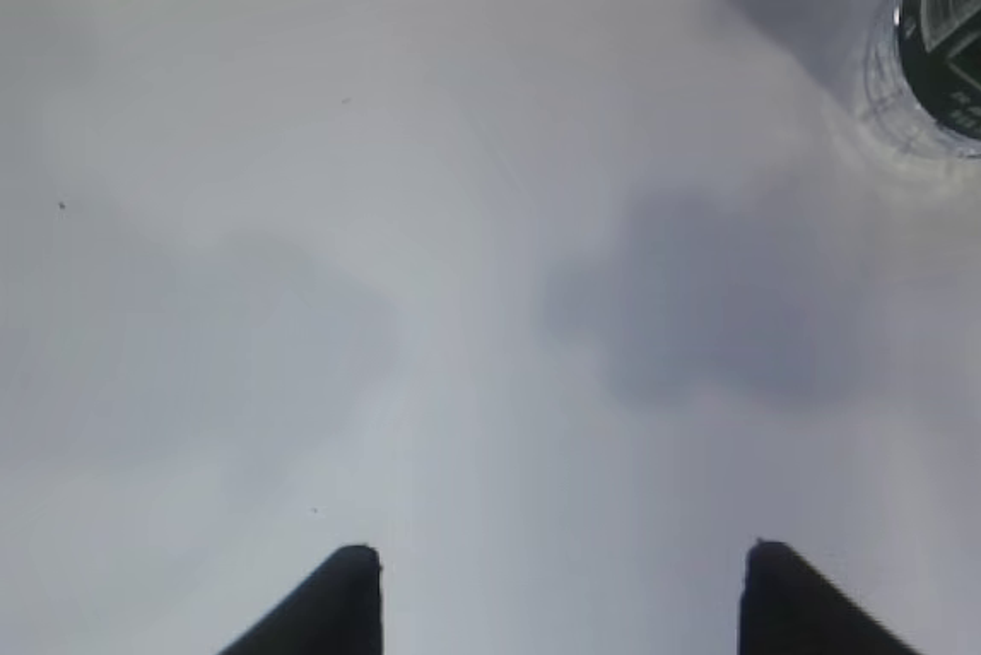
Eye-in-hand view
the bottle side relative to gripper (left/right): right
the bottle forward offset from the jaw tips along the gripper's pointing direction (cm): 12.6
